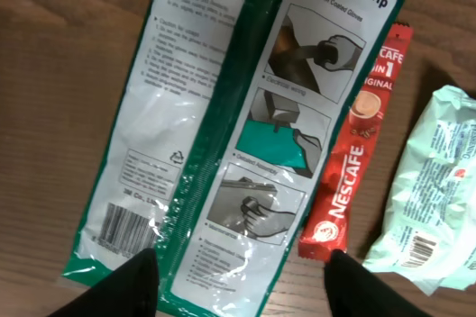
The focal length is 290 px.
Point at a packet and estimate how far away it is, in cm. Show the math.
Pixel: (324, 235)
Edges: (318, 259), (387, 35)
Span in pixels = sqrt((387 - 318)^2 + (259 - 35)^2) = 234 px
Real span ≈ 14.6 cm
Distance from the camera = focal length * real span / span in pixels = 290 * 14.6 / 234 = 18.1 cm
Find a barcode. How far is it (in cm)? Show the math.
Pixel: (127, 235)
Edges: (102, 223), (152, 243)
Span in pixels = sqrt((152 - 102)^2 + (243 - 223)^2) = 54 px
Real span ≈ 3.4 cm
Distance from the camera = focal length * real span / span in pixels = 290 * 3.4 / 54 = 18.3 cm
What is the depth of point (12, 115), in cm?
18.7
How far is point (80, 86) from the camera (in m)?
0.184
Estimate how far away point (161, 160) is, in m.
0.179
